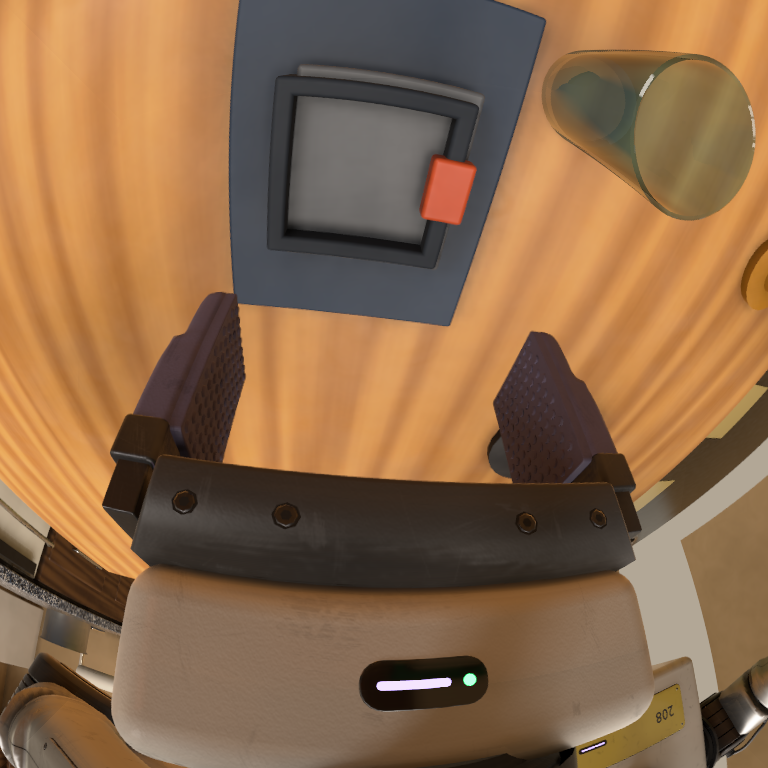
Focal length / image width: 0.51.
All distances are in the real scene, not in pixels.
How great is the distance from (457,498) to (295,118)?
0.15 metres

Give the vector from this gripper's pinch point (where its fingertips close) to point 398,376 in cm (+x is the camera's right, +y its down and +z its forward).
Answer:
(1.1, 0.5, 14.4)

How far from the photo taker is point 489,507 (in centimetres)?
6.7

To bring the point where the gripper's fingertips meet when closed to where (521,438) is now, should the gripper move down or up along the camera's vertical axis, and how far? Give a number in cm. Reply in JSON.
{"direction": "down", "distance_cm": 2.8}

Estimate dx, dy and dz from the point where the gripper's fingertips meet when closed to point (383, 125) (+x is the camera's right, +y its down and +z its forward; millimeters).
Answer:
(1, -93, 1)

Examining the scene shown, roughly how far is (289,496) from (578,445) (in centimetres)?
7.3

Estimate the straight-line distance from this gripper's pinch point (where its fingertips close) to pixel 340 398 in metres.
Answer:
0.16

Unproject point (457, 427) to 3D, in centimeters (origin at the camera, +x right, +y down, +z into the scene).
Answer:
(6.2, 3.6, 32.1)

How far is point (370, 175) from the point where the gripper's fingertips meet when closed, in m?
0.08

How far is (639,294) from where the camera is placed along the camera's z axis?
222 millimetres

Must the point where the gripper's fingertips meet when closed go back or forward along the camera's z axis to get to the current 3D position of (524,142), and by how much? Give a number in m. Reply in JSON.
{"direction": "forward", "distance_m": 0.027}

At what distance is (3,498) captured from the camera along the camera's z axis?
858 mm

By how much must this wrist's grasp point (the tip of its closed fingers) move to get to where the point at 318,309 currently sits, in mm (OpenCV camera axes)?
(-37, -33, 88)

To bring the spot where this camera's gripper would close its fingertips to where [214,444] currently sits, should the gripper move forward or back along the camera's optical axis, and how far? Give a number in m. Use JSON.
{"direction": "back", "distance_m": 0.031}

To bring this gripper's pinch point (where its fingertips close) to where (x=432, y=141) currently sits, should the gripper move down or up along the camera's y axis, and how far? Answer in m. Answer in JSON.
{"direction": "up", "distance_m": 0.089}

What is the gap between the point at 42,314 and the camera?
0.21m

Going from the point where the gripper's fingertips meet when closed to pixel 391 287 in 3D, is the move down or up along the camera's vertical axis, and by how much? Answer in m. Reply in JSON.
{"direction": "up", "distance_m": 0.043}

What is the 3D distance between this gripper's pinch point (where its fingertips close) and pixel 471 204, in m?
0.10

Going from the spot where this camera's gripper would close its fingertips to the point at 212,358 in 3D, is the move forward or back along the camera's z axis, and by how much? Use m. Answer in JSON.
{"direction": "back", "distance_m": 0.037}

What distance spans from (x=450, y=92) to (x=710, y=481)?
363.6 cm
